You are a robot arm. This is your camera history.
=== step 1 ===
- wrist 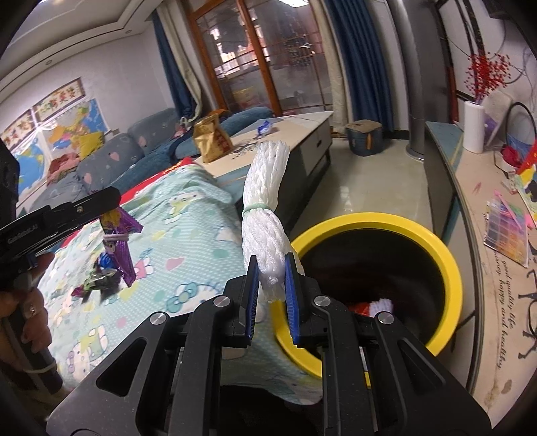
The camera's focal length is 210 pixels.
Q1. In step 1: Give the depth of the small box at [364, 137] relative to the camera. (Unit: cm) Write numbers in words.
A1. one hundred forty-four centimetres

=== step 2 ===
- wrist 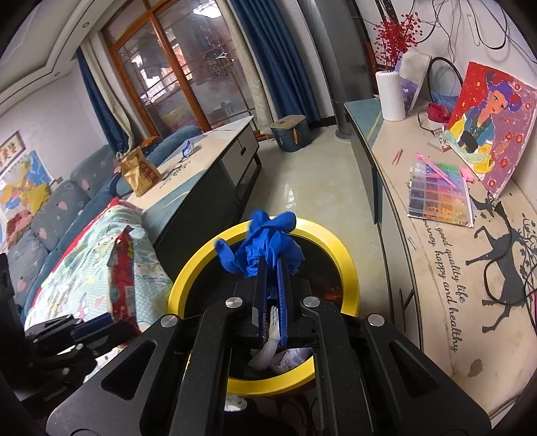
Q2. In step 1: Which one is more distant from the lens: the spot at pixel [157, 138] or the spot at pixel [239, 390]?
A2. the spot at pixel [157, 138]

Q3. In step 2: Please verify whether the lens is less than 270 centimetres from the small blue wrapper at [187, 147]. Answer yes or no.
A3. yes

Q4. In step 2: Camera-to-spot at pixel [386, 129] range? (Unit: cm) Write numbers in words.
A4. sixty centimetres

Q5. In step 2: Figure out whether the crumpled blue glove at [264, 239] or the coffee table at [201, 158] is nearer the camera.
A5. the crumpled blue glove

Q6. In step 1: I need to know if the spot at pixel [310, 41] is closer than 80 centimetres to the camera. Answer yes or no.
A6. no

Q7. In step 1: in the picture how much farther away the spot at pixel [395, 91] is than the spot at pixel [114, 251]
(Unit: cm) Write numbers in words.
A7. one hundred twenty-three centimetres

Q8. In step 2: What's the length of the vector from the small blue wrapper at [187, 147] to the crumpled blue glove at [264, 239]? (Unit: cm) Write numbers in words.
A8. one hundred twenty-five centimetres

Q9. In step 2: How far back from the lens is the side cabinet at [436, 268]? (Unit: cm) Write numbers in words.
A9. twenty-three centimetres

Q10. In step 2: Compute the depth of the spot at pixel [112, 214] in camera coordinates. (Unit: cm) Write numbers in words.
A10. fifty centimetres

